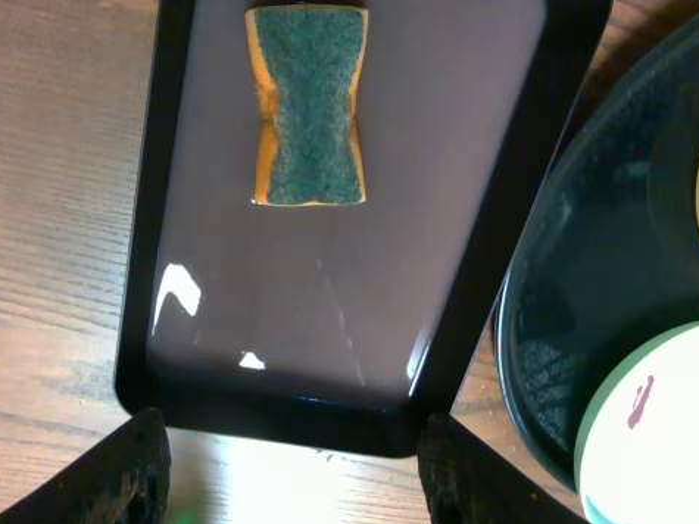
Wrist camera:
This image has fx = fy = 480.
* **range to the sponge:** 8 in
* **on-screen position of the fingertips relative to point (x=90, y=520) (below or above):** Above
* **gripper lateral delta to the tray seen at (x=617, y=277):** Right by 8 in
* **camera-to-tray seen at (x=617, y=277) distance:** 11 in
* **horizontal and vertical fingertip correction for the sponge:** Right by 0 in, up by 3 in
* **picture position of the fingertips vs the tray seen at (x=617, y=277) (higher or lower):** Lower
